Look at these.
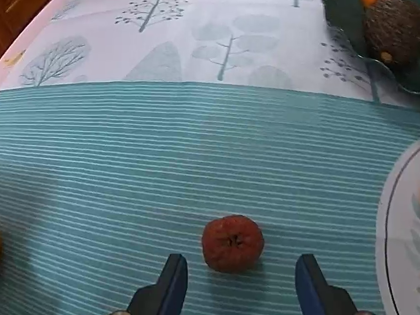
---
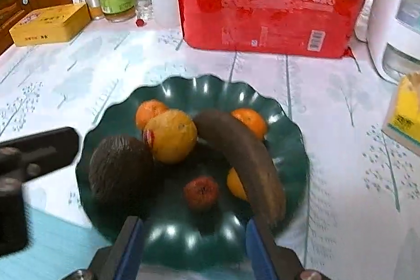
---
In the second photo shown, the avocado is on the left.
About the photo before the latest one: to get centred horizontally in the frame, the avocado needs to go left.
